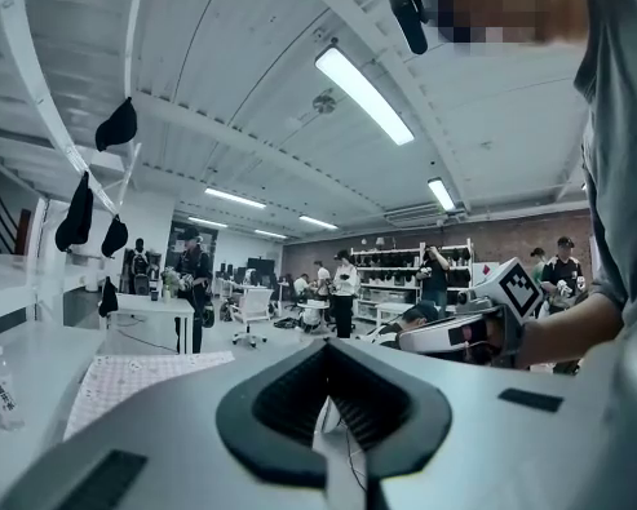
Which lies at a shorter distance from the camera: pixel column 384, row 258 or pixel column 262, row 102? Pixel column 262, row 102.
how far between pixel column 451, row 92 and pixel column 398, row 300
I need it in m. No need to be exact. Around 3.7 metres.
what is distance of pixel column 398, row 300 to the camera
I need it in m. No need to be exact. Around 4.0 metres.
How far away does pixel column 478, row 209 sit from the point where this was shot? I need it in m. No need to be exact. Around 3.2 metres.
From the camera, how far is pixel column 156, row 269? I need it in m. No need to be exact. Around 3.7 metres.
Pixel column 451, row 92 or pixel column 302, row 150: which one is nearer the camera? Pixel column 451, row 92.
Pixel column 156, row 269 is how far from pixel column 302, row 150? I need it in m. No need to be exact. Around 4.0 metres.
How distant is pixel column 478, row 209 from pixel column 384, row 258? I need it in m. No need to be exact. Around 2.3 metres.
